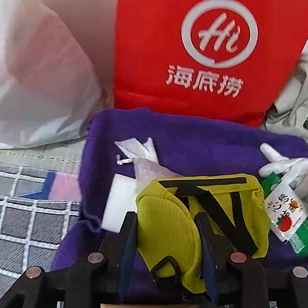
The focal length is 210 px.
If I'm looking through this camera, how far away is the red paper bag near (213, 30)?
About 190 mm.
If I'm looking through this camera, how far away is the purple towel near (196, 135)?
About 282 mm.
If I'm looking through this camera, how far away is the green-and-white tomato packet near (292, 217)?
About 218 mm.
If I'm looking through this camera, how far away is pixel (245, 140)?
About 291 mm.
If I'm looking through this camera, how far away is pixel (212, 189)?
About 130 mm.
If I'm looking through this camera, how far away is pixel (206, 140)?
About 287 mm.
